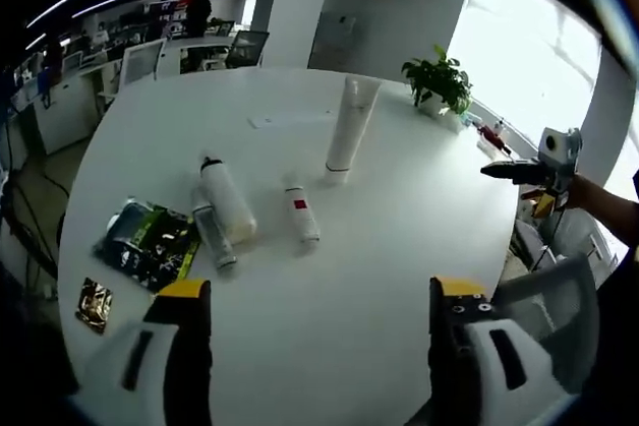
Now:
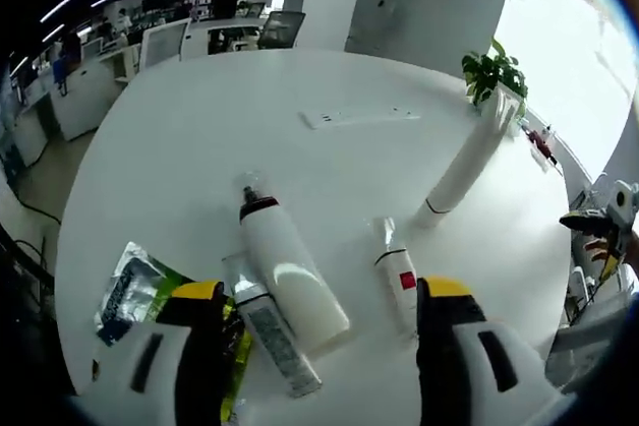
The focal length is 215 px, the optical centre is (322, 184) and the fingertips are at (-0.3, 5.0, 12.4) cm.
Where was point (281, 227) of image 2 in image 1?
[221, 173]
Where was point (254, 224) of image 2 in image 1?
[207, 173]
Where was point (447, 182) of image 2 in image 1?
[331, 144]
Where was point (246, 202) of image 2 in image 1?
[204, 162]
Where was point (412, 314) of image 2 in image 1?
[301, 225]
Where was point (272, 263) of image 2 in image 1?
[214, 191]
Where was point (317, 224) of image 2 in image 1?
[248, 180]
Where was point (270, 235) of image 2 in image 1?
[215, 177]
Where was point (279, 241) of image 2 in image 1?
[219, 180]
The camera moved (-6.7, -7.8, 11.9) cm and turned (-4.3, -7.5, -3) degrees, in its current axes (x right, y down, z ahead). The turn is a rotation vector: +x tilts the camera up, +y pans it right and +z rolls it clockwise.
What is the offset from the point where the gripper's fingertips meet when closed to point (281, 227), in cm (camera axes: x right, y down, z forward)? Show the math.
In image 1: (221, 173)
Lens distortion: small
Without the rotation = (221, 173) rotated by (4.3, 7.5, 3) degrees = (254, 153)
Shift in y = 153 - 227 = -74 px
Pixels from centre = 153 - 184 = -31 px
Depth = (focal length · move down - pixels from centre · move ahead) / shift = (215 · (-7.8) - (-31) · 11.9) / (-74) = (-1677 - (-368.9)) / (-74) = -1308.1 / (-74) = 17.7 cm
Right of the camera = (x - centre x) · depth / focal length = (281 - 322) · 17.7 / 215 = -3.4 cm
Down from the camera = (y - centre y) · depth / focal length = (227 - 184) · 17.7 / 215 = 3.5 cm
Offset = (right, down, depth) - fingertips = (-3.4, 3.5, 17.7) - (-0.3, 5.0, 12.4) = (-3.1, -1.5, 5.3) cm
Would closing now pinch that exact spot? no
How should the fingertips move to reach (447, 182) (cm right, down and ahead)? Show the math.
In image 1: (331, 144)
Lens distortion: too large to triangulate
Estimated depth ≈ 19.5 cm
Right of the camera ≈ 12.9 cm
Down from the camera ≈ -0.2 cm
Offset = (right, down, depth) - fingertips = (12.9, -0.2, 19.5) - (-0.3, 5.0, 12.4) = (13.2, -5.2, 7.1) cm
Would closing now pinch that exact spot? no
